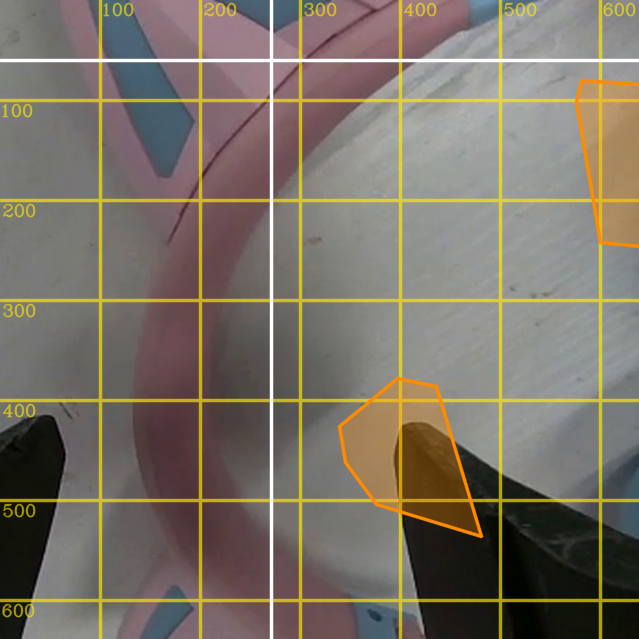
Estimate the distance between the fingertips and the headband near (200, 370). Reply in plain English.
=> The distance separating the headband near (200, 370) from the fingertips is 1.7 cm.
